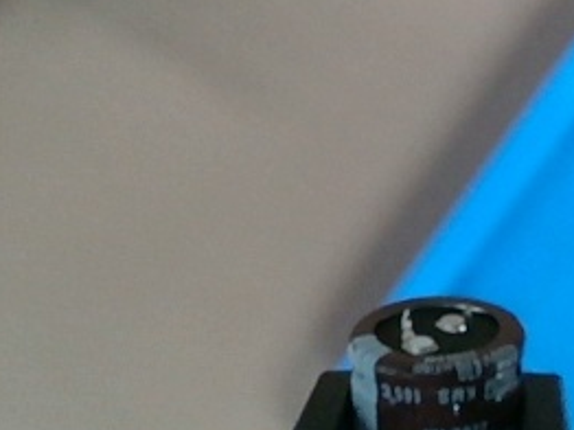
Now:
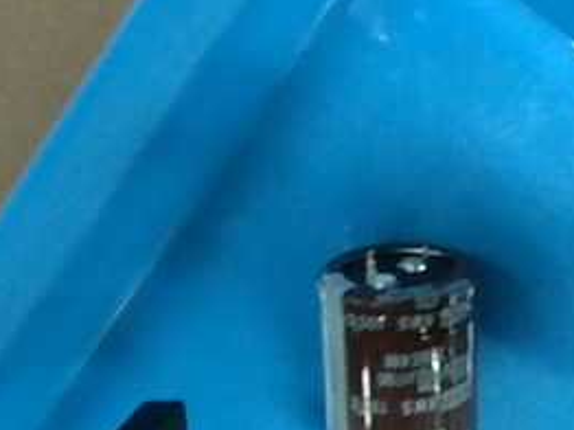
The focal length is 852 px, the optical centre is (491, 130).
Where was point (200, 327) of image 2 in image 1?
[536, 234]
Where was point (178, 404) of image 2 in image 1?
on the gripper
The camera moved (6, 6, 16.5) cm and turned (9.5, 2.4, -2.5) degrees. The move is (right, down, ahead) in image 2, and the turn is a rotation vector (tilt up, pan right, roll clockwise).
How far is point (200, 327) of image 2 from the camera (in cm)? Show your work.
In image 1: (536, 234)
Lens distortion: small
Without the rotation = (536, 234) rotated by (-9.5, -2.4, 2.5) degrees = (493, 383)
Disparity in x = 493 - 200 = 293 px
Pixels from centre = 493 - 491 = 2 px
Depth = (focal length * move right - pixels from centre * move ahead) / disparity = (852 * 6 - 2 * 16.5) / 293 = (5112 - 33) / 293 = 5079 / 293 = 17.3 cm
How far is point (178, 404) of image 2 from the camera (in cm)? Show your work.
In image 1: it moves with the camera, so can't triangulate
Estimated depth: about 14.6 cm
